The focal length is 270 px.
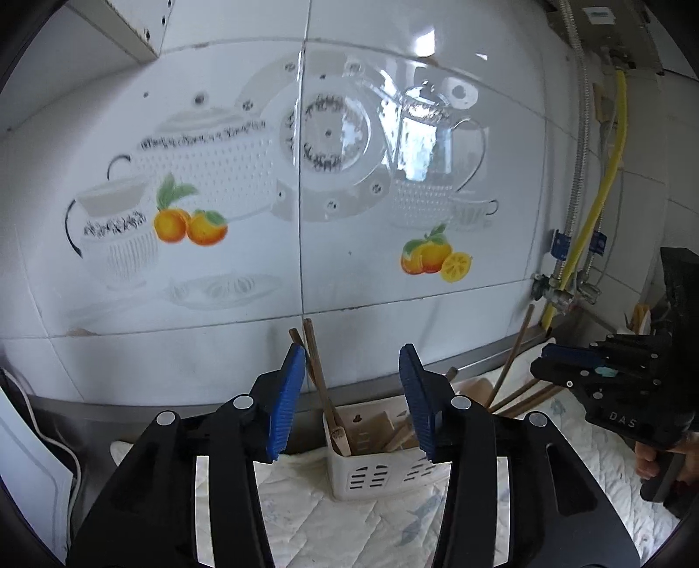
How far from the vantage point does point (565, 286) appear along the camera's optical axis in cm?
38.9

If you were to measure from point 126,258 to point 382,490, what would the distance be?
36.1 centimetres

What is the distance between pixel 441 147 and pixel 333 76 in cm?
12.3

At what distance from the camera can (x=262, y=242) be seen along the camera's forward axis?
0.700 ft

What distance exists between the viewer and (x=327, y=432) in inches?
8.70

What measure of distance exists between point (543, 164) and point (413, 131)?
22.8 centimetres

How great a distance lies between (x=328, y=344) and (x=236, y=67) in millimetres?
276

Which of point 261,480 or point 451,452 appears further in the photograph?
point 261,480

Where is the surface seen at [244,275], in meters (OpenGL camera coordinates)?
(-0.092, 0.006, -0.219)

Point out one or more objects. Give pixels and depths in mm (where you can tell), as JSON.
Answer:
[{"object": "white appliance", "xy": [26, 472]}, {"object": "white slotted utensil holder", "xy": [371, 476], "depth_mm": 221}]

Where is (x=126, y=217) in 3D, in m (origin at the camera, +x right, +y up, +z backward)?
(-0.187, 0.054, -0.160)

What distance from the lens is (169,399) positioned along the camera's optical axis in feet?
0.790

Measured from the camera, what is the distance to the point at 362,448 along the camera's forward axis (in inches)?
10.27

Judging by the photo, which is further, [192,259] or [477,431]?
[192,259]

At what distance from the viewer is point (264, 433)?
7.2cm

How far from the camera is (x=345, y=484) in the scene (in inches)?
8.94

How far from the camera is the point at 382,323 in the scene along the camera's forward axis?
11.46 inches

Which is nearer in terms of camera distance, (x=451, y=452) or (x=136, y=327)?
(x=451, y=452)
